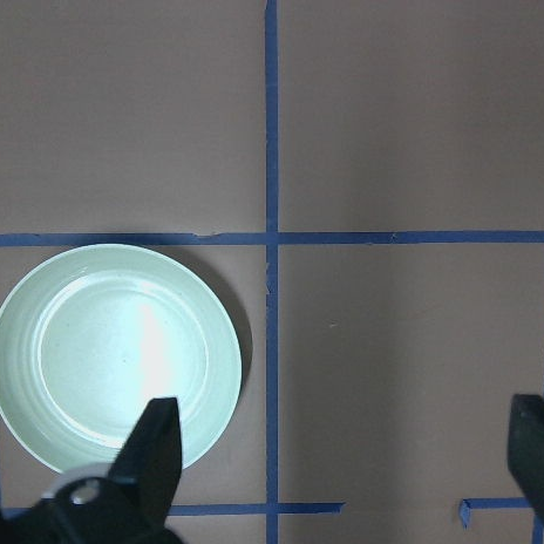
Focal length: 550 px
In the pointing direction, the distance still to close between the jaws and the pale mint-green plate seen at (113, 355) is 11.1 in.
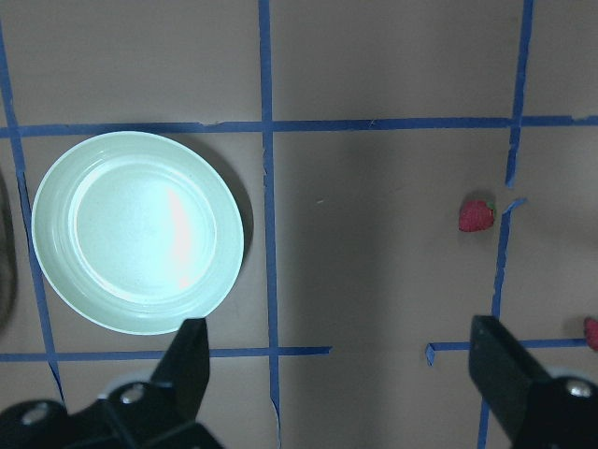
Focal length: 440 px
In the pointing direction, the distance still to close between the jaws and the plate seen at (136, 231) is 10.7 in.
